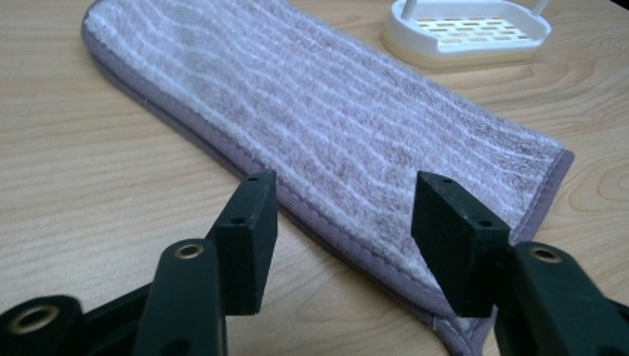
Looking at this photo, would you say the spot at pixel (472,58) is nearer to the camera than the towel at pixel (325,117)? No
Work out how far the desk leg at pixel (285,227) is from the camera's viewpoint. Desk leg not found
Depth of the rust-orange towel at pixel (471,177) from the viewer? Rust-orange towel not visible
